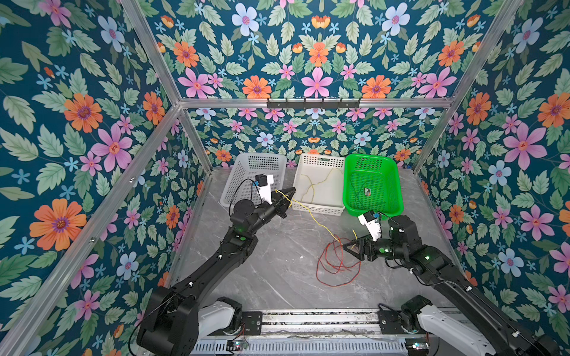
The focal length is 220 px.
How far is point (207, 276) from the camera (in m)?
0.481
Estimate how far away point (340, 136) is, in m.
1.111
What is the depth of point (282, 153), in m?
1.178
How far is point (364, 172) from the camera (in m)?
1.197
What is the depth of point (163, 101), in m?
0.877
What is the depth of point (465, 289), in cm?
47.7
